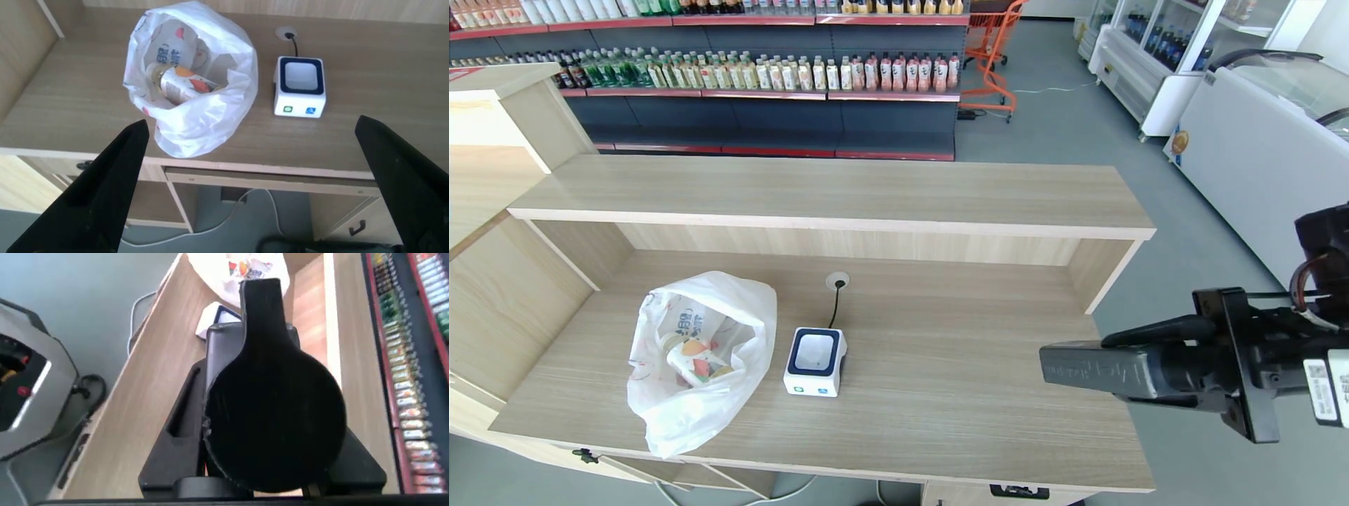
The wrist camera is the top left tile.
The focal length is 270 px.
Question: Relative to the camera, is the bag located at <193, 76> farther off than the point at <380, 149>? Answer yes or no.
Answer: Yes

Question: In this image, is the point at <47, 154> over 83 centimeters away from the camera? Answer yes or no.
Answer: No

